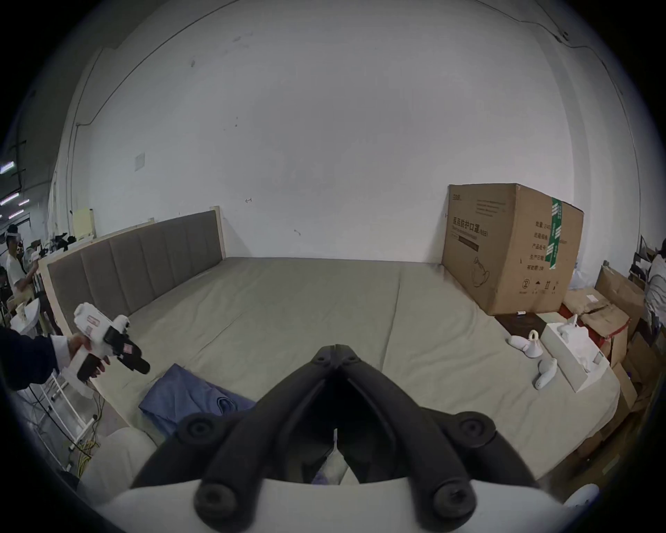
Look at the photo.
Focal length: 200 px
[request] From the camera, how far is pixel (296, 287), in inches? Answer in a sentence.
[reply] I'd say 33.5 inches.
[request] Of pixel (305, 293) and pixel (288, 171), which sits deeper in the scene? Answer in a sentence.
[reply] It's pixel (288, 171).
[request] Is pixel (238, 248) less than 33 inches from the camera?
[reply] No
